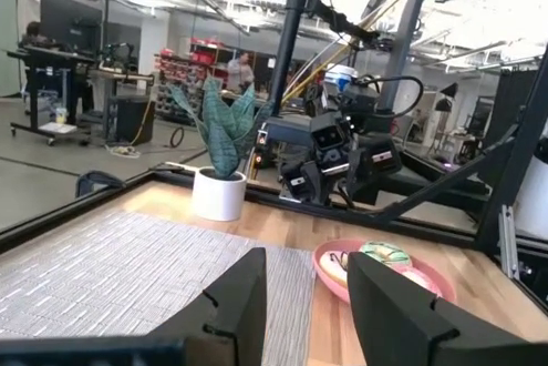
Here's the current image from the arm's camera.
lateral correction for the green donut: Right by 13.9 centimetres
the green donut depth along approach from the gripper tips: 36.9 centimetres
